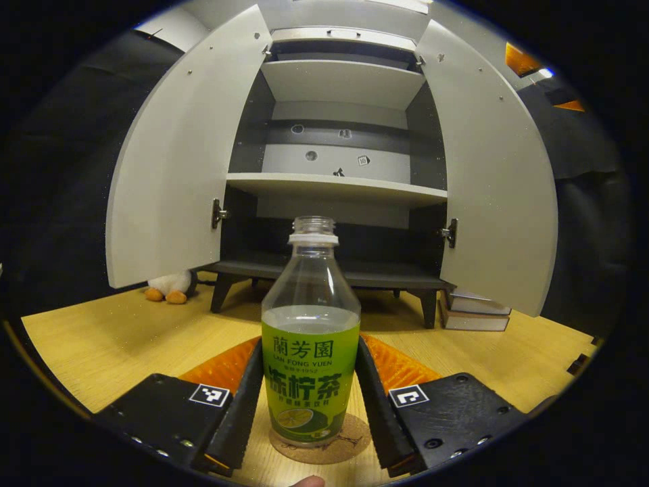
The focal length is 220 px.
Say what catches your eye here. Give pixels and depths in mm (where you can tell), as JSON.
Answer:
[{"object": "small plush toy", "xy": [169, 286], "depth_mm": 408}, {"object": "bottle", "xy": [311, 352], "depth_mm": 94}, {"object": "round coaster", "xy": [320, 452]}, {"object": "open cabinet", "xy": [339, 186], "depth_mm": 411}]

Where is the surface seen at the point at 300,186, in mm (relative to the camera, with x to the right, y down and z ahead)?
(-48, -133, 428)

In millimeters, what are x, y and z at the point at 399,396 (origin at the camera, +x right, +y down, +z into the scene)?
(31, 68, 62)

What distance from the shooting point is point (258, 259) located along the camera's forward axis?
47.9 centimetres

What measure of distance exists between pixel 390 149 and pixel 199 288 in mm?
780

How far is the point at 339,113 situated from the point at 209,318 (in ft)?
2.583

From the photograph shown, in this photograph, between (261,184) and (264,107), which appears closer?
(261,184)

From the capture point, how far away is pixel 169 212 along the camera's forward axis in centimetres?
23.3

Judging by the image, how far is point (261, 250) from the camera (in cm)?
62.3

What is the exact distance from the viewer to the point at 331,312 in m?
0.106

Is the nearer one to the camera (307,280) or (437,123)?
(307,280)

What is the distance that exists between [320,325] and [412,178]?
2.204ft

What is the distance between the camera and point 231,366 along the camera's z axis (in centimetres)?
9.1

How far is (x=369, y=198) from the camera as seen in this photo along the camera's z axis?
0.511 metres

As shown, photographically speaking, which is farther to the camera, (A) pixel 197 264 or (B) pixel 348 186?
(B) pixel 348 186

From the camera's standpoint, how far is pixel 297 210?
0.617m

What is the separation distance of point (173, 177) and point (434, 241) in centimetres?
51.5

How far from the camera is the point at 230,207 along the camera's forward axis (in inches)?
16.56
